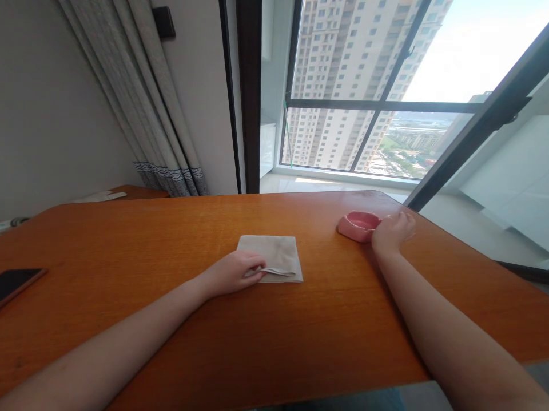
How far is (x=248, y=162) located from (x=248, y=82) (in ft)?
1.56

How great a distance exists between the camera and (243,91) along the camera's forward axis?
31.38 inches

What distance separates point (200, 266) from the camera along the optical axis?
37.7 cm

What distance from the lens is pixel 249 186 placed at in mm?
1178

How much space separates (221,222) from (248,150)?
0.68 metres

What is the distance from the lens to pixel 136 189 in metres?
1.18

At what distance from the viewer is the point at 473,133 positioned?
0.72 m

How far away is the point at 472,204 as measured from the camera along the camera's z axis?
205.1 cm

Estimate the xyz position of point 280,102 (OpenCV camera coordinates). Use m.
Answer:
(0.063, -1.473, 1.883)

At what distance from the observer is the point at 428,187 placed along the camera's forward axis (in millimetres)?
928

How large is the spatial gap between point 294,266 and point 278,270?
3.3 cm

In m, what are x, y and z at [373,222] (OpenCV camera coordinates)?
(0.253, 0.055, 0.463)

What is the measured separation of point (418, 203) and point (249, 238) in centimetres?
104.0

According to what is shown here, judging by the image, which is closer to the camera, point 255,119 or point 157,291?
point 157,291

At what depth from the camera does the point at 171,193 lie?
1.07m

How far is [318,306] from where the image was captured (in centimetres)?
30.5

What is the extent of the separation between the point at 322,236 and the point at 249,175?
79.2 centimetres

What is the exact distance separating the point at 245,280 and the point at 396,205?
1.951 ft

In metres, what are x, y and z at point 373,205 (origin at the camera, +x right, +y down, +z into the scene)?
(0.334, 0.001, 0.608)
